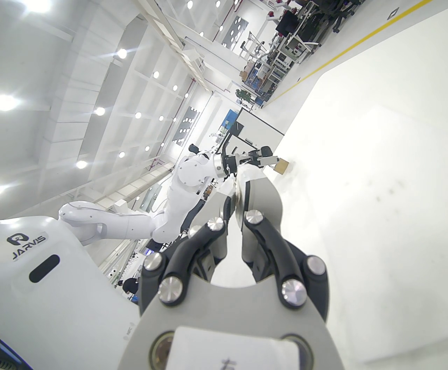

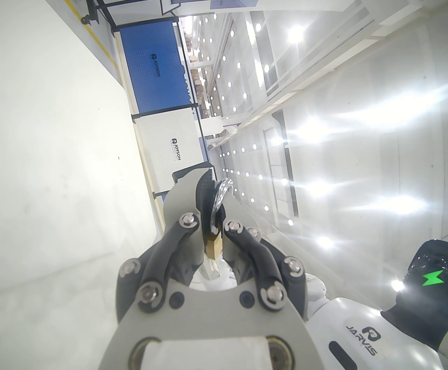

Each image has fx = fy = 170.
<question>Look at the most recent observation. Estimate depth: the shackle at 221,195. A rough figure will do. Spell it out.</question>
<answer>eleven centimetres</answer>
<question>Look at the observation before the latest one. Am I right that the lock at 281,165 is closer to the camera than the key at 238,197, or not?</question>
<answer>nope</answer>
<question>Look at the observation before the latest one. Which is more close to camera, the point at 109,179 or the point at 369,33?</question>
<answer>the point at 369,33</answer>
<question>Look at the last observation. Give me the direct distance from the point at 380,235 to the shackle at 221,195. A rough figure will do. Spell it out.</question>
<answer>four hundred sixty-five centimetres</answer>
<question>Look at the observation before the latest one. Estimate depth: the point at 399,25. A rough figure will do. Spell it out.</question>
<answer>one hundred forty centimetres</answer>
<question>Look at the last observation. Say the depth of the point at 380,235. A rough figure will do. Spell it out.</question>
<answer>three hundred twenty centimetres</answer>
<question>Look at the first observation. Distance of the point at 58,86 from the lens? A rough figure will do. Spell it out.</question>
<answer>two hundred fifty-one centimetres</answer>
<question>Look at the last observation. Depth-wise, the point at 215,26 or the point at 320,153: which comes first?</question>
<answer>the point at 320,153</answer>
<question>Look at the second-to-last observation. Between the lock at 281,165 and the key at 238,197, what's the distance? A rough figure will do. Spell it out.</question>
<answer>forty-four centimetres</answer>
